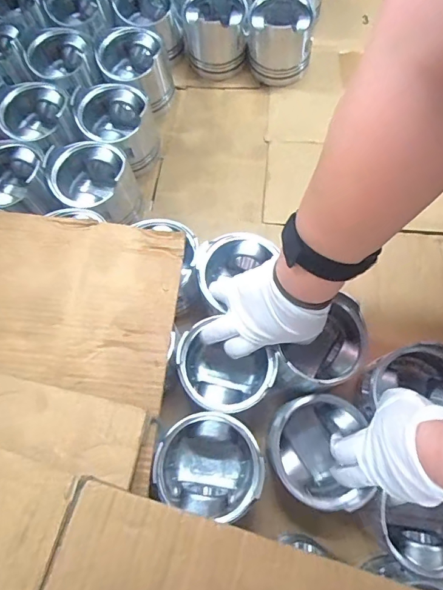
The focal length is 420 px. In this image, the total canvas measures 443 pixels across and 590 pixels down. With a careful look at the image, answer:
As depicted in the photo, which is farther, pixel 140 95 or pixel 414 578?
pixel 140 95

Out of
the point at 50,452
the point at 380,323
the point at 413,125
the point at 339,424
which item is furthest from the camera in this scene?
the point at 380,323

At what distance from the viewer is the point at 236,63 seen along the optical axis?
2.253 ft

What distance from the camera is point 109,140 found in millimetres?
574

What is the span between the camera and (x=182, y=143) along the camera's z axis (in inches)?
26.39

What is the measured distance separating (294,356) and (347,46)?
22.98 inches

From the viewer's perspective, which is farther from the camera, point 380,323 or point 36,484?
point 380,323

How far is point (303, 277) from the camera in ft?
1.15

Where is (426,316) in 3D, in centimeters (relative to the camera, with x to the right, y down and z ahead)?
(27.4, 2.7, 55.6)

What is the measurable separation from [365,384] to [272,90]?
509mm

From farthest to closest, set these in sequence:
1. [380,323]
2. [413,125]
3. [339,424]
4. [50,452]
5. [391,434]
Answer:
[380,323]
[339,424]
[50,452]
[391,434]
[413,125]

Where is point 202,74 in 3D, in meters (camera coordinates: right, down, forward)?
(-0.032, -0.388, 0.708)

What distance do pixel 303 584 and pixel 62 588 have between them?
0.654ft

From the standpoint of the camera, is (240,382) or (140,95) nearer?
(240,382)

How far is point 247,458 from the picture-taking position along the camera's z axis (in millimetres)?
486

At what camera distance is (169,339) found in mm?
442

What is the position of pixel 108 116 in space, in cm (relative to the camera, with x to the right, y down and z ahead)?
(-17.7, -28.0, 63.9)

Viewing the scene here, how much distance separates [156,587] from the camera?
1.205 ft

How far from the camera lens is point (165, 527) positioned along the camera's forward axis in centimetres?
37.7

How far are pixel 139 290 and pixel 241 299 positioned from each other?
0.374ft

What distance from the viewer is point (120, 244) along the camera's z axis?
0.49m

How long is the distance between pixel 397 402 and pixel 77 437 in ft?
0.96

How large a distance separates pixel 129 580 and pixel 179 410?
0.17 meters
